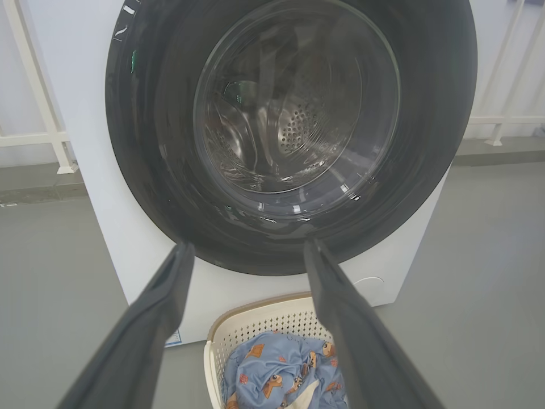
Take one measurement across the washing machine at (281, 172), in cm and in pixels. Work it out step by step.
True span ≈ 51.3 cm
Edges: (82, 172), (446, 172)
Span in the image = 446 − 82 = 364 px
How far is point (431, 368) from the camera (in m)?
0.547
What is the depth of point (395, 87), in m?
0.390
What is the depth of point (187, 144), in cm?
37.1
